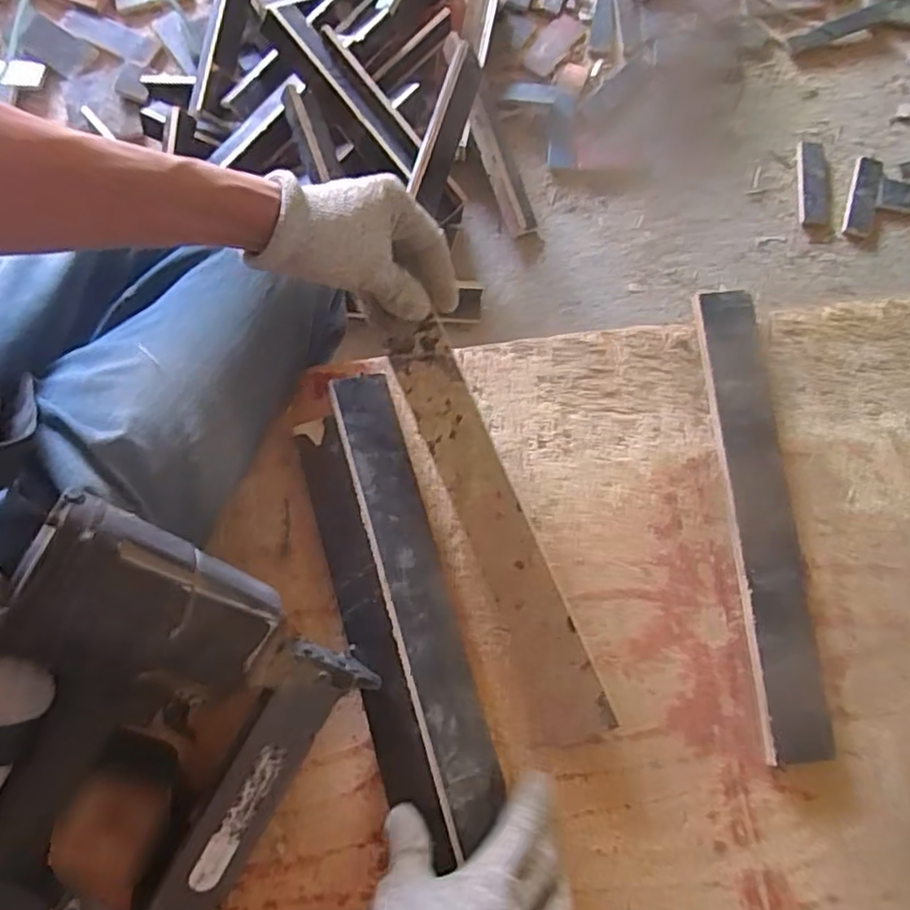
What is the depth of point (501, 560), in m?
0.48
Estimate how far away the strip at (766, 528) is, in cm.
51.6
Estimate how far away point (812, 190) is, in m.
1.27
